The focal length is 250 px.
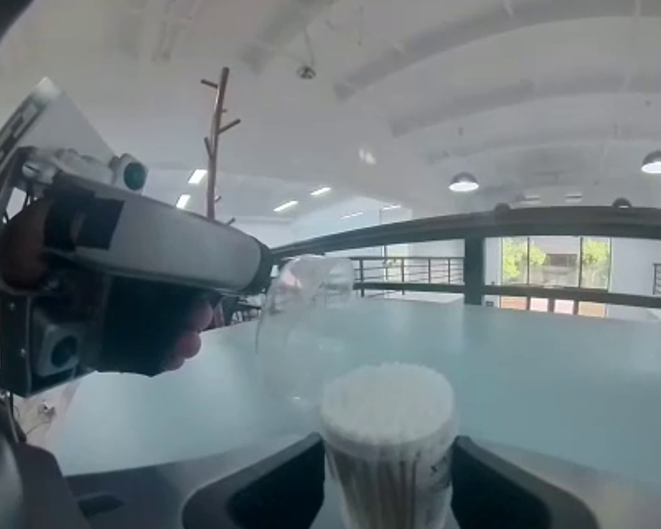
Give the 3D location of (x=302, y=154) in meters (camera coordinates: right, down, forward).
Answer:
(-0.527, -1.919, 4.400)

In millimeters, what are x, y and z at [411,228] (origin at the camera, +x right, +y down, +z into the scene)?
(276, -134, 849)

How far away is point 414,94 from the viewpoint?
140.06 inches

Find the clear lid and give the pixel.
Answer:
(302,333)

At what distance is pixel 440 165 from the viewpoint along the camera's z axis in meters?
4.796

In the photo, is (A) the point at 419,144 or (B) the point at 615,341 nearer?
(B) the point at 615,341

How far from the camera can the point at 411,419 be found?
67 mm

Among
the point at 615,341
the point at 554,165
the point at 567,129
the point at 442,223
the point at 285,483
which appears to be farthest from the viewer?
the point at 554,165

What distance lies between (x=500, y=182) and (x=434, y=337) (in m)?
5.979

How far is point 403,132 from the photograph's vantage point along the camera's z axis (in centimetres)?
435.3

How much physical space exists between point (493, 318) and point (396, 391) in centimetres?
49.9

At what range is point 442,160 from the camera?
468.1 centimetres

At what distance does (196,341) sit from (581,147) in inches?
238.63

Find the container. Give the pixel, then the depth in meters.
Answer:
(389, 462), 0.060 meters

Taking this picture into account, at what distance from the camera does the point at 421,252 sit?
577.8 cm

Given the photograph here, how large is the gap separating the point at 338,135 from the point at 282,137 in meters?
0.939

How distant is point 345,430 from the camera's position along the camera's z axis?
0.070m

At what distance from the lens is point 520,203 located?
4.938 metres
